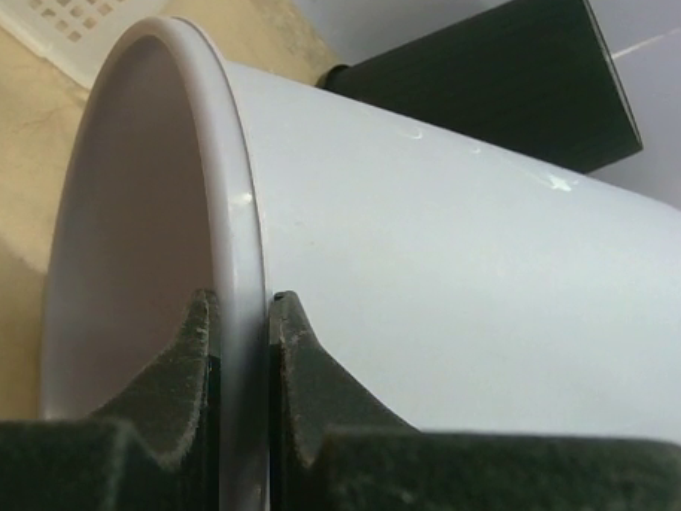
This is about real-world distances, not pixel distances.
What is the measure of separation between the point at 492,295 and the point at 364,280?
0.04m

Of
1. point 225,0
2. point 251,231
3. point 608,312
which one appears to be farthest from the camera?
point 225,0

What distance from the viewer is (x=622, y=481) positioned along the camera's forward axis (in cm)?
3.5

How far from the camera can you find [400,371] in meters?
0.16

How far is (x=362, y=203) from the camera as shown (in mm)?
165

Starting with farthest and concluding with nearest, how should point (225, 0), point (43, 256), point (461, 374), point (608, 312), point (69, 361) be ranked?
point (225, 0) → point (43, 256) → point (69, 361) → point (608, 312) → point (461, 374)

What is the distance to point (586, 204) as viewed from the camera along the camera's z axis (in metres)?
0.22

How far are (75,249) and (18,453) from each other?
10.36 inches

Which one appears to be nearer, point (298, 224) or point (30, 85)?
point (298, 224)

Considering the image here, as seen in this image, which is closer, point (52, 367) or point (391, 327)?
point (391, 327)

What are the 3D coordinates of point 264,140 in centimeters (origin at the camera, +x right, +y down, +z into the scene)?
(-1.9, -2.8, 15.9)

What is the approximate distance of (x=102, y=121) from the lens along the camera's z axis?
0.762 feet

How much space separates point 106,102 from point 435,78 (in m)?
0.47

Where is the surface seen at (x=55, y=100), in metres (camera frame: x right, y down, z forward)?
(-0.178, -0.097, 0.382)

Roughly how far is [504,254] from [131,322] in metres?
0.17

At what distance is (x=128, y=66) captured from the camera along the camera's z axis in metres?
0.21

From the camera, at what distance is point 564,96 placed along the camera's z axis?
0.60 m

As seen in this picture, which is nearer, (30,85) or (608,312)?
(608,312)

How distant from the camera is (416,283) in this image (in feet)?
0.54

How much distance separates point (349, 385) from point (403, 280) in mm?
72

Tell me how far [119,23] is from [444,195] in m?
0.29

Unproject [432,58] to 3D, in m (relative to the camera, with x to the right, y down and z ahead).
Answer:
(0.089, -0.196, 0.656)

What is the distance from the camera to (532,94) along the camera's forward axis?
0.61m
